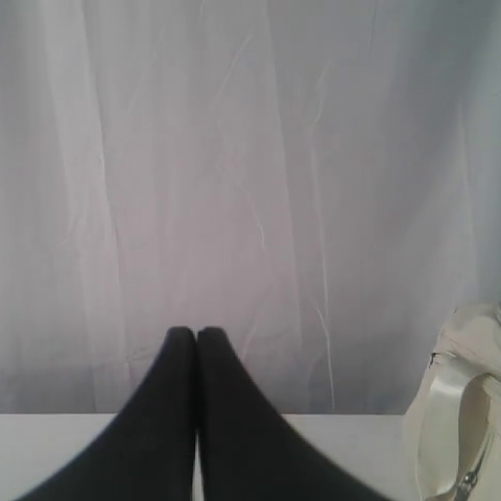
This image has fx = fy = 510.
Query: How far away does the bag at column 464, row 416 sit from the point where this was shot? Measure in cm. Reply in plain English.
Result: The depth of the bag is 43.8 cm.
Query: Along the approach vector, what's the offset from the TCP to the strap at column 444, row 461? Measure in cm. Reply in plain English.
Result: The axial distance from the jaws to the strap at column 444, row 461 is 24.8 cm.
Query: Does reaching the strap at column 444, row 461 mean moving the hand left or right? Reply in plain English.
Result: To center on the strap at column 444, row 461, the arm must translate right.
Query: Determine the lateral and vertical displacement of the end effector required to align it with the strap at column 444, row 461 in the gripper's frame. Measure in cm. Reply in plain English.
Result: The sideways and vertical offset from the gripper's axis to the strap at column 444, row 461 is 21.9 cm to the right and 27.4 cm down.
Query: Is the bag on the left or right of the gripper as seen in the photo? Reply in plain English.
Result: In the photo, the bag is found to the right of the gripper.
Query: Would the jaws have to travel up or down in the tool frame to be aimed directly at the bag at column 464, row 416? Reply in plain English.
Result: For pointing at the bag at column 464, row 416, the required vertical shift in gripper coordinates is down.
